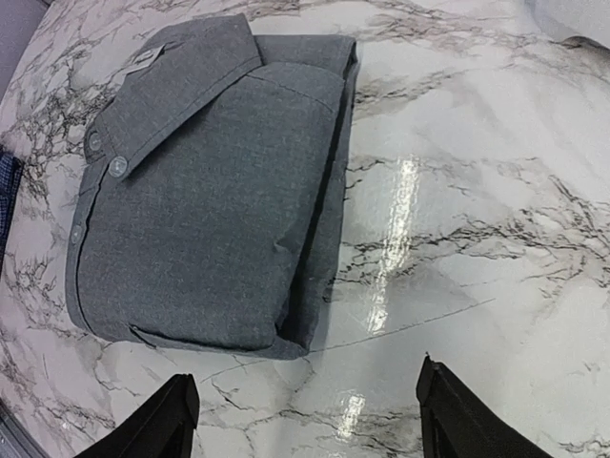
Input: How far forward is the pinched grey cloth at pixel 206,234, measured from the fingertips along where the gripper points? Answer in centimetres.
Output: Estimated 8.1 cm.
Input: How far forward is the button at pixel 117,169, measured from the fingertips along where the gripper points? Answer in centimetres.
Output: Estimated 9.4 cm.
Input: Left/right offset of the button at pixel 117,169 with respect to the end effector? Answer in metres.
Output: 0.098 m left or so.
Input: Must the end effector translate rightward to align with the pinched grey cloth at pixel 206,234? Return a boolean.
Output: false
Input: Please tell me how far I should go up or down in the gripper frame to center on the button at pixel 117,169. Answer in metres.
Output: You'd move 0.046 m up.
